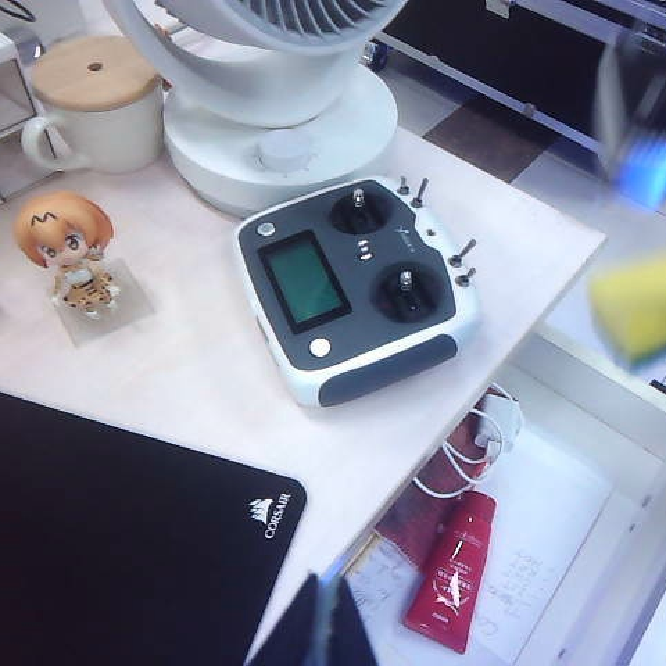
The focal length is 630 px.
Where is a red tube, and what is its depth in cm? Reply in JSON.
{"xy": [454, 572], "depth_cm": 51.6}
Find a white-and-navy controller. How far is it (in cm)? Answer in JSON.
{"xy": [355, 285], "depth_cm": 44.2}
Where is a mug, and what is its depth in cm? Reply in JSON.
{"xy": [97, 101], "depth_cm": 50.4}
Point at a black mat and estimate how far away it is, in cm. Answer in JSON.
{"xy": [86, 527], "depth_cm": 37.9}
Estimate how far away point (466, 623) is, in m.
0.505
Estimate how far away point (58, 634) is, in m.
0.344
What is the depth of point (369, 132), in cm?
55.0
